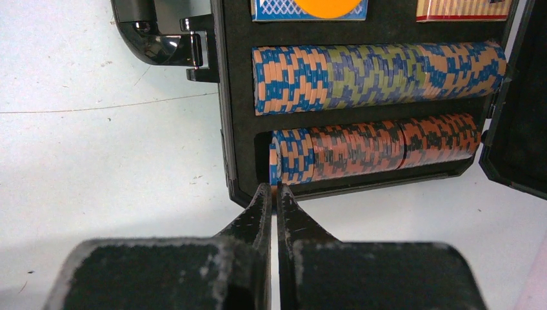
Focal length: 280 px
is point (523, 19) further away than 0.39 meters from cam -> no
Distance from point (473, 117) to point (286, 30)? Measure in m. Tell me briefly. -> Estimated: 0.167 meters.
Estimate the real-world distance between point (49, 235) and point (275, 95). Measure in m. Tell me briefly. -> Best guess: 0.217 meters.
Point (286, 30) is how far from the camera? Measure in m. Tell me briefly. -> About 0.158 meters from the camera.
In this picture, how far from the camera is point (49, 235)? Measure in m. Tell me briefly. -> Roughly 0.221 meters.
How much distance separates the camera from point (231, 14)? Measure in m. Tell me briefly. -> Roughly 0.147 meters.
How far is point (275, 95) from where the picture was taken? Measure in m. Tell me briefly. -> Roughly 0.154 meters.
